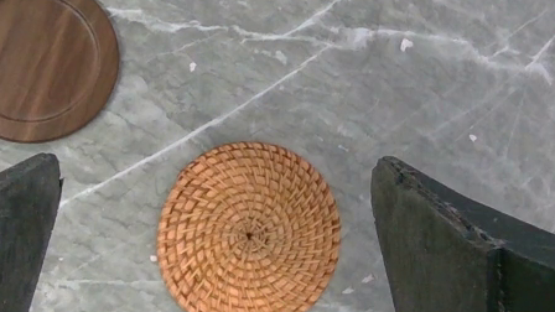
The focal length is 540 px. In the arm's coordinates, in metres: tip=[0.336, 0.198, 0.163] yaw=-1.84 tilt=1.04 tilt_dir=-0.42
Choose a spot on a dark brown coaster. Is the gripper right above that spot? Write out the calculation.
Dark brown coaster: pixel (30, 47)
Going straight down, the gripper lands at: (158, 174)
Offset right in the image: about -0.069 m
Offset up in the image: about 0.066 m
Image right, in the arm's axes = (cos(yaw), sin(yaw)) = (cos(-1.84), sin(-1.84)) = (-0.266, -0.964)
Image up, in the arm's axes = (-sin(yaw), cos(yaw)) = (0.964, -0.266)
Move = offset right * image right + offset up * image up = -0.069 * (-0.266, -0.964) + 0.066 * (0.964, -0.266) = (0.082, 0.049) m
Goal = tip + move = (0.336, 0.198) + (0.082, 0.049) = (0.418, 0.247) m
Length of the move = sqrt(0.082^2 + 0.049^2) = 0.096 m
Lined up (within 0.02 m)? 0.096 >= 0.02, so no
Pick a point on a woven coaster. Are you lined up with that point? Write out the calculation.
Woven coaster: pixel (249, 219)
Going straight down, the gripper lands at: (158, 174)
Offset right in the image: about 0.052 m
Offset up in the image: about -0.025 m
Image right, in the arm's axes = (cos(yaw), sin(yaw)) = (cos(-1.84), sin(-1.84)) = (-0.266, -0.964)
Image up, in the arm's axes = (-sin(yaw), cos(yaw)) = (0.964, -0.266)
Move = offset right * image right + offset up * image up = 0.052 * (-0.266, -0.964) + (-0.025) * (0.964, -0.266) = (-0.038, -0.043) m
Goal = tip + move = (0.336, 0.198) + (-0.038, -0.043) = (0.298, 0.155) m
Length of the move = sqrt((-0.038)^2 + (-0.043)^2) = 0.057 m
Lined up (within 0.02 m)? 0.057 >= 0.02, so no
